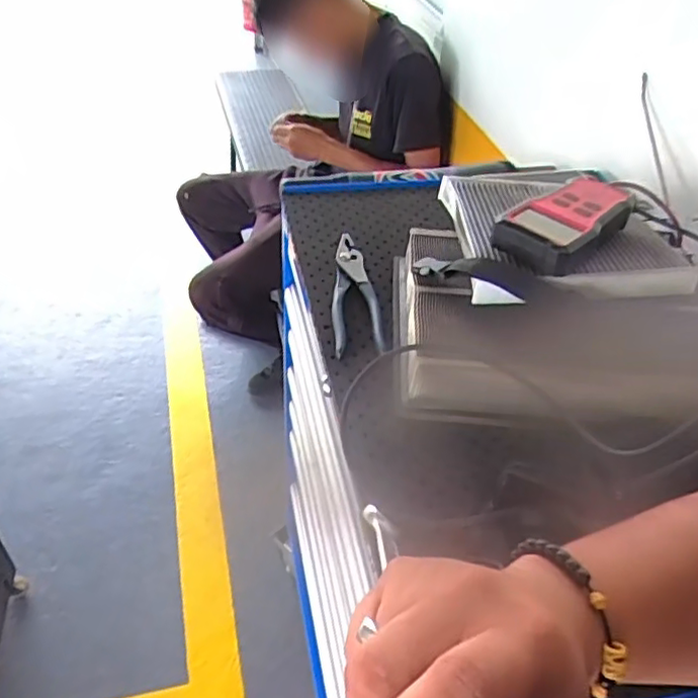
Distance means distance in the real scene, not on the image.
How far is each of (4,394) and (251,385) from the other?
0.715 meters

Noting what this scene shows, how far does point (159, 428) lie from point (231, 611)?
1.824ft

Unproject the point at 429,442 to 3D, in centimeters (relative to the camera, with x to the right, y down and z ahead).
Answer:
(6.9, 8.0, 55.6)

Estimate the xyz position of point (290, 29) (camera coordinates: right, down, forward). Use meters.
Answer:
(-0.129, -0.709, 1.444)

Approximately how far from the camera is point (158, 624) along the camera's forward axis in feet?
4.493

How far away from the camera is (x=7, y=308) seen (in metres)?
2.106

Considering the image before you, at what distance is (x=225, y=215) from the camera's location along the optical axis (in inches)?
68.30

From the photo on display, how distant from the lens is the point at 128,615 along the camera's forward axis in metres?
1.379

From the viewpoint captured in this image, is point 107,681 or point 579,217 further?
point 107,681

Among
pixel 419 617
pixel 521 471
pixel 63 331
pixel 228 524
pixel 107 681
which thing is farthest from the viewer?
pixel 63 331

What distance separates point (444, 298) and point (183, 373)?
1397mm

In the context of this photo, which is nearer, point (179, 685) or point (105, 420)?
point (179, 685)

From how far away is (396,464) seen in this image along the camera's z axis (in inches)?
21.15

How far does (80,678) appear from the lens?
4.188 feet

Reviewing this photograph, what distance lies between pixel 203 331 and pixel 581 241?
5.062ft

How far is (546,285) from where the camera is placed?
59.2 centimetres

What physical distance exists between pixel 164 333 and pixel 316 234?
1369 millimetres

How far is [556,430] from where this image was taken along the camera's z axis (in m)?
0.548

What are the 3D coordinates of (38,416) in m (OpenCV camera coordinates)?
(-0.860, 0.187, 1.802)

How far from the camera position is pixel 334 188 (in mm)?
850

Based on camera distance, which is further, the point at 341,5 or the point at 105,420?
the point at 105,420

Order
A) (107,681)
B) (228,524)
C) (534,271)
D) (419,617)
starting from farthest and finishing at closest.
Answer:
1. (228,524)
2. (107,681)
3. (534,271)
4. (419,617)

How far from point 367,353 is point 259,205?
3.709 ft
